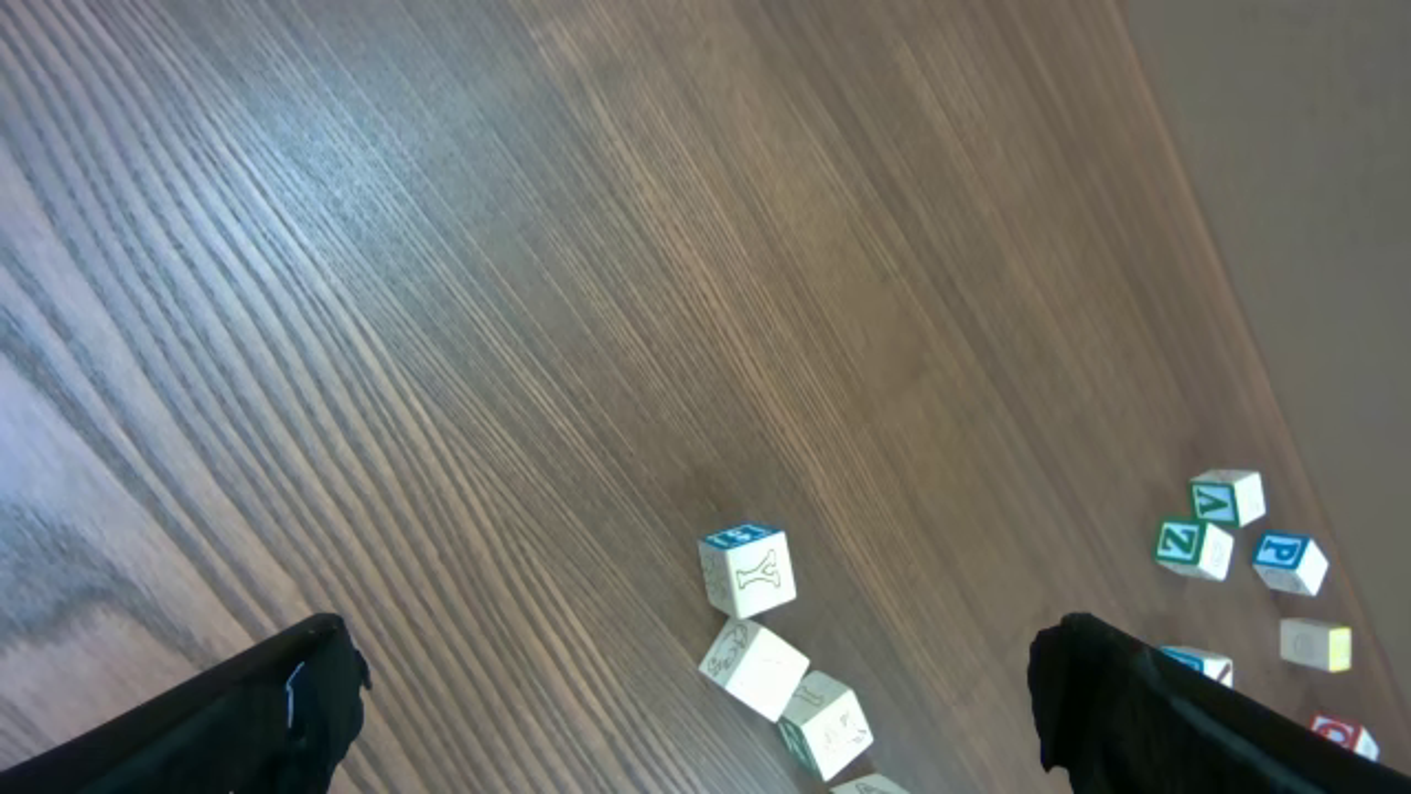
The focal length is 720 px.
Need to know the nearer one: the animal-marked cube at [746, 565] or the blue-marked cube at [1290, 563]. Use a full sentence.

Of the two, the animal-marked cube at [746, 565] and the blue-marked cube at [1290, 563], the one nearest the camera is the animal-marked cube.

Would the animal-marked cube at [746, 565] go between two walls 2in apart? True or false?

True.

